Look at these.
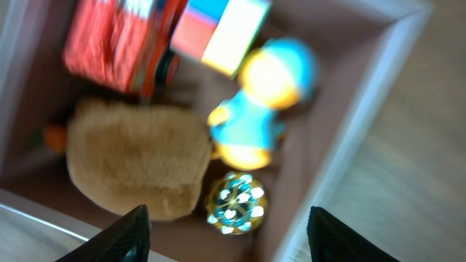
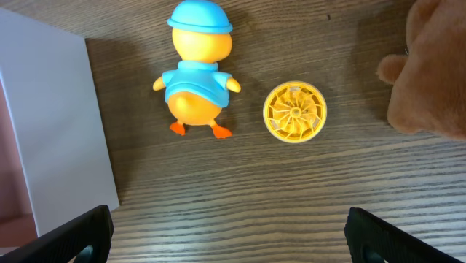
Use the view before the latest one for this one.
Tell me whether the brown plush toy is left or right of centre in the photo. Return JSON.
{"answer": "left"}

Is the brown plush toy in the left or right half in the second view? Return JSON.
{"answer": "right"}

